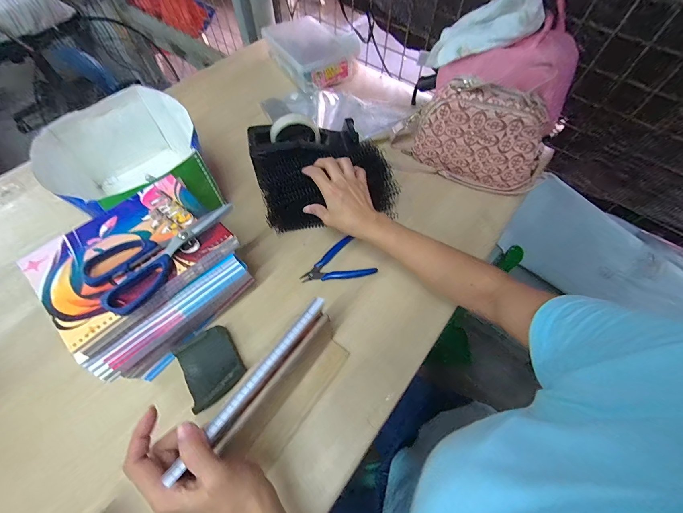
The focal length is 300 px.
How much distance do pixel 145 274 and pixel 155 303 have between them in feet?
0.12

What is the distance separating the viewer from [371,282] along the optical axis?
1.631 feet

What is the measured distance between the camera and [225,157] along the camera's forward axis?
2.074ft

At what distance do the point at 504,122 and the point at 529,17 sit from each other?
7.69 inches

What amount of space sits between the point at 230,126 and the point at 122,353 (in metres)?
0.54

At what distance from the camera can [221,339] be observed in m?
0.42

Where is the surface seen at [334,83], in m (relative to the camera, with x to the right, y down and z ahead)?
(-0.019, -0.448, 0.779)

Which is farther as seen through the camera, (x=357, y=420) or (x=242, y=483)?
(x=357, y=420)

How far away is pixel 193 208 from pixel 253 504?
33.1 centimetres

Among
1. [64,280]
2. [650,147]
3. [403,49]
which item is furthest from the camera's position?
[403,49]

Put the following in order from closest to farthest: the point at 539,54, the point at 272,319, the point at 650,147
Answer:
the point at 272,319 → the point at 539,54 → the point at 650,147

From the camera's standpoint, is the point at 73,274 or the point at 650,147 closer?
the point at 73,274

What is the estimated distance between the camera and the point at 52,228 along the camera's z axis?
555 millimetres

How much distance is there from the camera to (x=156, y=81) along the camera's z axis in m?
1.86

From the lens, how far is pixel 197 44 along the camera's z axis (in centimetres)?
129.1

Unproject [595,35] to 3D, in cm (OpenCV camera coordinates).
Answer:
(48.6, -42.2, 57.7)

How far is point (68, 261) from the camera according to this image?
1.170ft

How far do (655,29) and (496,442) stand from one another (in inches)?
29.94

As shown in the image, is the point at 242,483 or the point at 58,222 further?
the point at 58,222

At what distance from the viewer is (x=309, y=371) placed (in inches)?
16.74

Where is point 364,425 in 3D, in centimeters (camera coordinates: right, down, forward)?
(3.0, 22.1, 39.5)

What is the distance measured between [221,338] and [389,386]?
9.63 inches

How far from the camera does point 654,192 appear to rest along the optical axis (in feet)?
2.22
